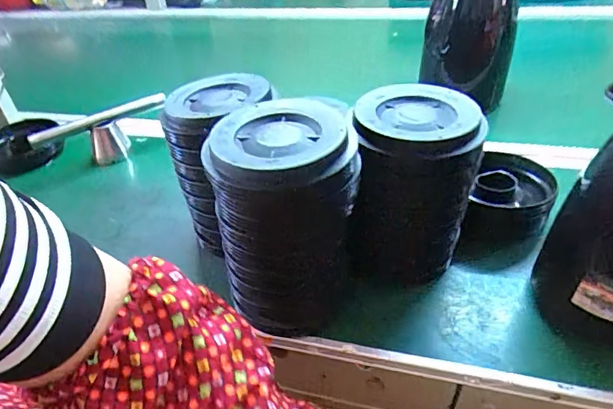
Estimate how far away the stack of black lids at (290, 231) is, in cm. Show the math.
Opposite edges: (265, 100), (317, 333)
Actual span ≈ 21.6 cm
Apparent span = √((317 − 265)² + (333 − 100)²) = 239 px
Focal length ≈ 470 px
Distance from the camera = focal length × actual span ÷ apparent span = 470 × 21.6 ÷ 239 = 42.5 cm
